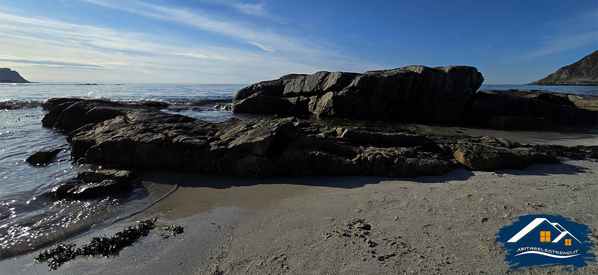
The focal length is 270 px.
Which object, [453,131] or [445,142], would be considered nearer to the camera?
[445,142]

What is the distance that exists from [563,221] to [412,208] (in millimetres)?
2006

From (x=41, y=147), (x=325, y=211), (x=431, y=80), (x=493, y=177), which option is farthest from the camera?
(x=431, y=80)

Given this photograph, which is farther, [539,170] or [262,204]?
[539,170]

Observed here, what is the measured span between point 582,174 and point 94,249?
947 cm

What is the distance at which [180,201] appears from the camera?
17.0 ft

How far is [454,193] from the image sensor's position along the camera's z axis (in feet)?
16.3

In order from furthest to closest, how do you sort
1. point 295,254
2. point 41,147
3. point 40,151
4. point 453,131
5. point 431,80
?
point 431,80, point 453,131, point 41,147, point 40,151, point 295,254

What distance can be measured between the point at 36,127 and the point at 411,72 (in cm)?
2138

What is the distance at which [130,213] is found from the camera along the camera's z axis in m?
4.77

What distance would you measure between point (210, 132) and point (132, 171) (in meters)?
2.27

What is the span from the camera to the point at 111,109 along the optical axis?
1095cm

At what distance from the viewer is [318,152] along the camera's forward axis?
257 inches

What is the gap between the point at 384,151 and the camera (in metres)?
6.87

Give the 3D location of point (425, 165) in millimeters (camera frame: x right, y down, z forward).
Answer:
(2915, 653, 6203)

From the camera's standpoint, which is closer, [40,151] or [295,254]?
[295,254]

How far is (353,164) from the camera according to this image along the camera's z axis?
6.34 meters

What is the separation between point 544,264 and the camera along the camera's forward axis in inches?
119

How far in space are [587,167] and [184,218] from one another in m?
9.35

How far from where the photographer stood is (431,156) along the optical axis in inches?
264

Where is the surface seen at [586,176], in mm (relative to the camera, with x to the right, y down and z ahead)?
(6288, 862, 5906)

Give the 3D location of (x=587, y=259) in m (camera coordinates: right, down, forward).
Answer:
(3.22, 1.36, 3.02)

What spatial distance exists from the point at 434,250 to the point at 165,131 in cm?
722
